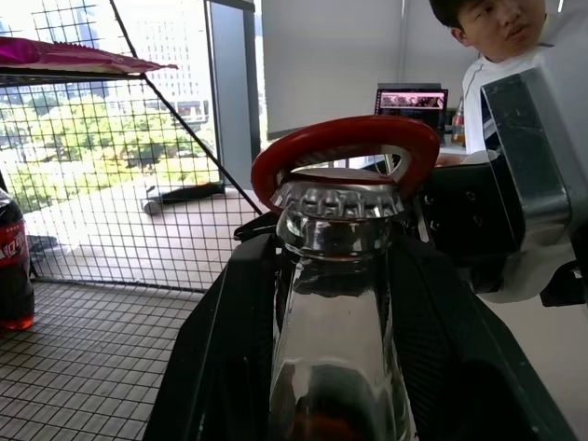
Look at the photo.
Estimate the camera's range to point (121, 352). Use m. Tell me briefly. -> It's about 0.278 m away.
Is point (381, 427) farther from the camera than point (120, 319)? Yes or no? -> No.
Need depth of point (557, 78) from the camera. Use m. Tell me briefly. -> Maybe 0.093 m.
What depth does the camera see point (163, 193) at, in m? Tell me briefly. -> Looks like 0.655 m.
Work out how far point (354, 222) is from the camera's viewpoint. Use m. Tell me briefly. -> The depth is 0.082 m.
Need depth of point (115, 386) from the camera. Use m. Tell me briefly. -> Roughly 0.246 m.
Quick check: how far is point (120, 319) from point (557, 78), in m? Tell me briefly. -> Straight line: 0.337 m.
